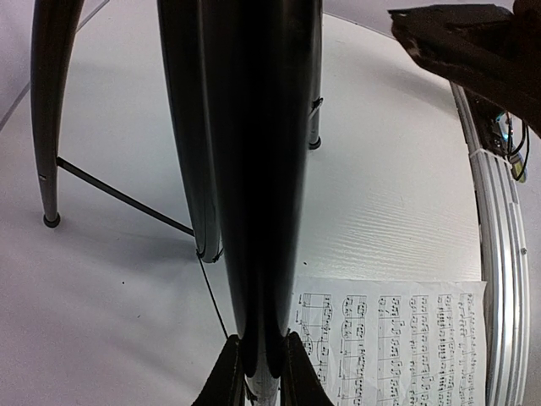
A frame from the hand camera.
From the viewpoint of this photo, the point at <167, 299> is 24.6cm away.
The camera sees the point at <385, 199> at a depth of 32.7cm.
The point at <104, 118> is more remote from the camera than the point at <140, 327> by 8.0cm.
